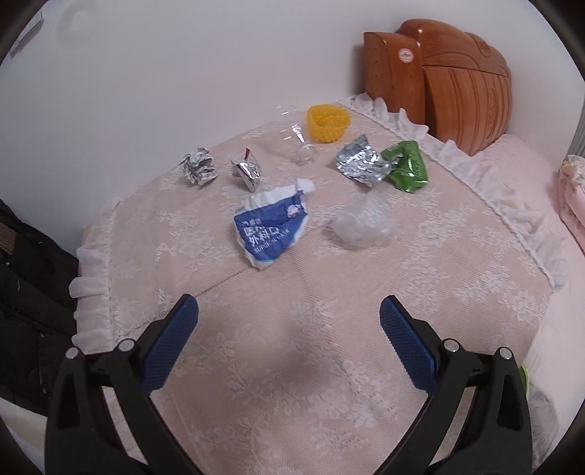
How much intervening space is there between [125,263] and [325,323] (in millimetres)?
296

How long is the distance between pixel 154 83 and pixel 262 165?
250mm

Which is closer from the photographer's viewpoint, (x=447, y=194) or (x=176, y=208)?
(x=447, y=194)

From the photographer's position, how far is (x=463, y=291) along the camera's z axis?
0.182 meters

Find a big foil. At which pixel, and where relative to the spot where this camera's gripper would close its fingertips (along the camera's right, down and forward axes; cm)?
(360,163), offset (10.9, -14.8, 18.4)

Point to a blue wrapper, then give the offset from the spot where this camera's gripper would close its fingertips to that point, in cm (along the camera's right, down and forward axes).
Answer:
(271, 227), offset (-1.7, -4.6, 9.4)

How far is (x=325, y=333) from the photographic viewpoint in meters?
0.192

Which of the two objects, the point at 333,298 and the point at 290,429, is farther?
the point at 333,298

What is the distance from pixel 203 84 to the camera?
314 mm

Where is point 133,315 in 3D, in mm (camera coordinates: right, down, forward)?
(-199, 99, 228)

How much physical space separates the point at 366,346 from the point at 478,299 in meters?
0.137

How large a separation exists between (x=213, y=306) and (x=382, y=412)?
198 millimetres

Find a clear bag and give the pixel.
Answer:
(364,225)

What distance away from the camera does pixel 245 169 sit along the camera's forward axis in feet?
0.970

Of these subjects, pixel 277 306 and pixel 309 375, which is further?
pixel 277 306

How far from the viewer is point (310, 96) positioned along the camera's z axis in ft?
1.424

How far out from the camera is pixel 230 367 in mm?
184

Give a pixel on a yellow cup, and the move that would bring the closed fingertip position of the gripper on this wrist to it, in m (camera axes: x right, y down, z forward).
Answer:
(328, 122), offset (0.069, -0.233, 0.217)

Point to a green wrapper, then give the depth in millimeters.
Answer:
[406, 166], 270 millimeters

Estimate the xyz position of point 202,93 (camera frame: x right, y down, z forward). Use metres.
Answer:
(-0.155, -0.263, 0.326)

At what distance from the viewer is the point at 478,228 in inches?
8.58

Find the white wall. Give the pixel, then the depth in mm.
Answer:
[183,91], 304 mm
